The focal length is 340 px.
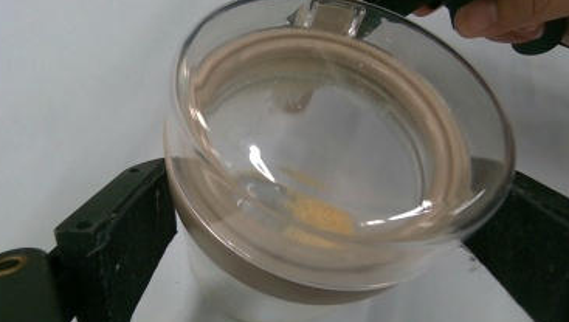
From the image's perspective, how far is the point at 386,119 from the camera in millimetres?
99

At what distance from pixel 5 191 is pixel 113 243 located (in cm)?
13.5

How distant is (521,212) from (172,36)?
0.221 m

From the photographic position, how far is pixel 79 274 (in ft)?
0.210

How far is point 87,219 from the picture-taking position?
6.7cm

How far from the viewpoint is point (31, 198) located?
15.8 cm

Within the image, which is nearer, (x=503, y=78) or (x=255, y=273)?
(x=255, y=273)

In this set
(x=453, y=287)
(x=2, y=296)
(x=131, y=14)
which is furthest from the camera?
(x=131, y=14)

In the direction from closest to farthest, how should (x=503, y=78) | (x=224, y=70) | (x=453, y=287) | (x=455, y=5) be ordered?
(x=224, y=70) < (x=455, y=5) < (x=453, y=287) < (x=503, y=78)

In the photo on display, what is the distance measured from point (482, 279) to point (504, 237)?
0.117 metres

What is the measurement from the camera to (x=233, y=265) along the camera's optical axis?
2.93 inches

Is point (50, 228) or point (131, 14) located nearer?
point (50, 228)

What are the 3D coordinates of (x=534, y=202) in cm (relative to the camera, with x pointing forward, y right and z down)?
(7.6, 5.6, 0.9)

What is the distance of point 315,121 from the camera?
9.7cm

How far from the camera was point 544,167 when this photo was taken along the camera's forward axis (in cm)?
22.6

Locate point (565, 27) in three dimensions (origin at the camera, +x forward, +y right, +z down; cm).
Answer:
(17.2, 14.1, -6.7)

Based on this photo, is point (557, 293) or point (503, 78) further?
point (503, 78)

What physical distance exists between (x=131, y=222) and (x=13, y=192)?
0.129 m

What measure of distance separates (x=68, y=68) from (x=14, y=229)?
0.328ft

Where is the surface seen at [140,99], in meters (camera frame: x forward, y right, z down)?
(0.198, -0.085, -0.036)

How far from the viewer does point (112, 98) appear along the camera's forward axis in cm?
19.5

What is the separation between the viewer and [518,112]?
0.249 meters
